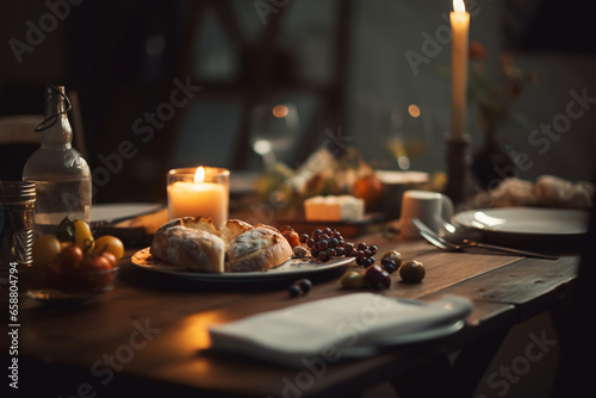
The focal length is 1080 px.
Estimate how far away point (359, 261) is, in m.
1.354
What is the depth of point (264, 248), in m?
1.251
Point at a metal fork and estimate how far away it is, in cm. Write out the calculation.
Location: (470, 243)
Opposite edges: (420, 234), (558, 257)
Span in pixels = √((558 − 420)² + (257 − 234)²) = 140 px
Physical span ≈ 19.8 cm
Depth = focal length × physical span / span in pixels = 1080 × 19.8 / 140 = 152.7 cm
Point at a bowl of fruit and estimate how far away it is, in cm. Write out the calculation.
Location: (73, 263)
Opposite edges: (28, 280), (123, 246)
Span in pixels = √((123 − 28)² + (280 − 246)²) = 101 px
Physical span ≈ 10.8 cm
Depth = focal length × physical span / span in pixels = 1080 × 10.8 / 101 = 115.5 cm
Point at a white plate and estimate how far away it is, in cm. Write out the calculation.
Location: (241, 277)
Opposite edges: (131, 260), (353, 260)
Span in pixels = 353 − 131 = 222 px
Physical span ≈ 25.9 cm
Depth = focal length × physical span / span in pixels = 1080 × 25.9 / 222 = 126.0 cm
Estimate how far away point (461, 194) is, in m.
1.797
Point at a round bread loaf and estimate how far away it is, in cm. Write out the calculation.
Location: (219, 246)
Opposite edges: (153, 241), (291, 250)
Span in pixels = √((291 − 153)² + (250 − 241)²) = 138 px
Physical span ≈ 16.0 cm
Depth = focal length × physical span / span in pixels = 1080 × 16.0 / 138 = 125.2 cm
